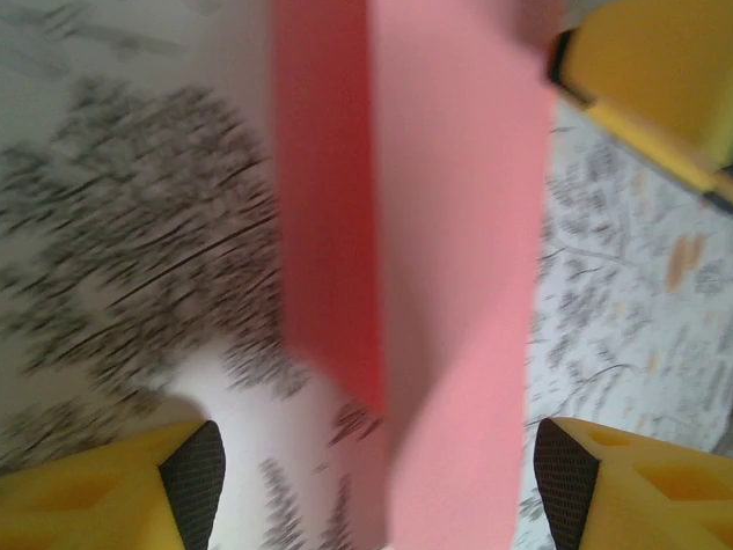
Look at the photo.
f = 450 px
Determine whether the paper at (447, 285) is positioned at a distance of less than 23 cm from the camera.
yes
The surface at (519, 330) and the surface at (24, 307): which one is nearer to the camera? Reply in plain English.
Closer: the surface at (24, 307)
What's the depth of the surface at (615, 28) in this frame? Reply in plain English.
Roughly 9.0 cm from the viewpoint.
How far off is the surface at (30, 455) from whoever took this picture? Reply in plain English.
It's about 7.5 cm away.
Find the distance between the surface at (17, 248) and the camera. Reply in plain English.
6.8 cm.
How far is the surface at (453, 140) from me, looking through this camera? Reply in plain English.
About 12.5 cm from the camera.
Camera-to-surface at (372, 475) range? Reply in plain English.
It's roughly 13.3 cm from the lens.
